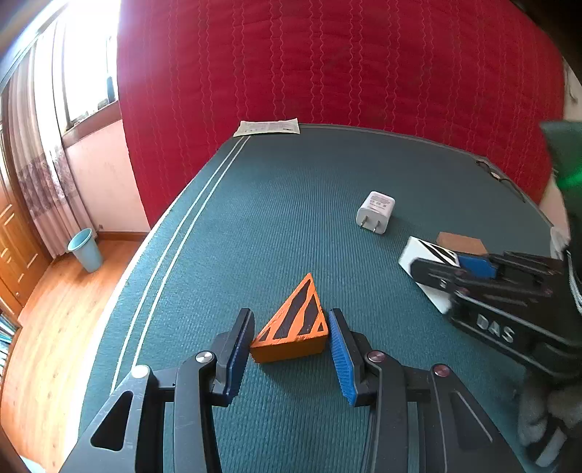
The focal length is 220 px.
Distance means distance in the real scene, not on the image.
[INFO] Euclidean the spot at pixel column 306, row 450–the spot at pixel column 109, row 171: 61 in
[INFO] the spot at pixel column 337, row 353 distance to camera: 4 in
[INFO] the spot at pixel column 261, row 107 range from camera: 19 in
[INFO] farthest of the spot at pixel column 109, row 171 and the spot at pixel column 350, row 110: the spot at pixel column 109, row 171
